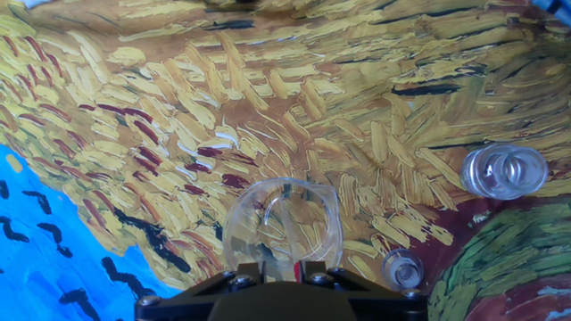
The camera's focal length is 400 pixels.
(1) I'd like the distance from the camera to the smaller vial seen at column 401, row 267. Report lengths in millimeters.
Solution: 376 mm
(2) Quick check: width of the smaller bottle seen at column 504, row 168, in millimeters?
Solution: 45 mm
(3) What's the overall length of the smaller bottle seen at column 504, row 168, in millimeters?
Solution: 70 mm
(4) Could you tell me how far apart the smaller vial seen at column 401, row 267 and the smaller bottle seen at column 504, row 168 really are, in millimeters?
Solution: 128 mm
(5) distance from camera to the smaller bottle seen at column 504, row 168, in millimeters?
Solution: 315 mm
